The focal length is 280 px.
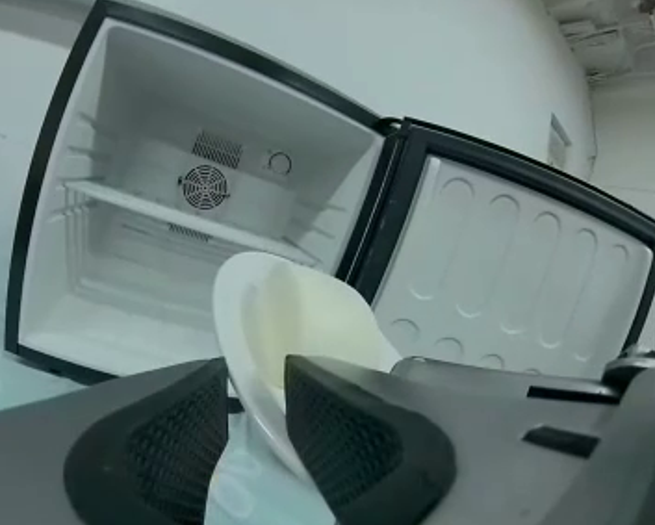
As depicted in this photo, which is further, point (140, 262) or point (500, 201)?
point (140, 262)

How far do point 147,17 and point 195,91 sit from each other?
135 millimetres

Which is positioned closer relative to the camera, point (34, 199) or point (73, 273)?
point (34, 199)

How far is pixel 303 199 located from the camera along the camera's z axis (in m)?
0.493

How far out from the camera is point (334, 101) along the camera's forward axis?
311 mm

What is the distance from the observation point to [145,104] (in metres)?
0.357

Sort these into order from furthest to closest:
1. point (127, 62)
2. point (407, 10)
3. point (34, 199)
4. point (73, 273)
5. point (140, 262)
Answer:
point (407, 10)
point (140, 262)
point (73, 273)
point (127, 62)
point (34, 199)

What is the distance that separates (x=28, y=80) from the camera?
1.399ft

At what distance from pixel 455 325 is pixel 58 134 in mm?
498

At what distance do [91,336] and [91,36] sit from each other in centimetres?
39.3

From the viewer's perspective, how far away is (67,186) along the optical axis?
23.3 centimetres

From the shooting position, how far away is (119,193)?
30.3 cm

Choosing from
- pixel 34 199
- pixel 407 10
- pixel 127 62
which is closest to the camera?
pixel 34 199

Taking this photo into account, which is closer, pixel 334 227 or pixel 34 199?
pixel 34 199

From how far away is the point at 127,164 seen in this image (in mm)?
379

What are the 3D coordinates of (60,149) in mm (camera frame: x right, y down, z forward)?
(-275, -111, 193)

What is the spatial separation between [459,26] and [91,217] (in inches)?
58.13

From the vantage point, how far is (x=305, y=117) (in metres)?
0.341

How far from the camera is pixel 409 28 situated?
831 mm

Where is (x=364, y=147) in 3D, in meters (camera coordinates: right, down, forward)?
(0.055, -0.155, 0.368)

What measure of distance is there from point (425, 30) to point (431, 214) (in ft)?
3.344

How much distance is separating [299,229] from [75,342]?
1.286 feet

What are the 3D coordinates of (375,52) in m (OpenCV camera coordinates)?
(0.194, -0.692, 0.799)
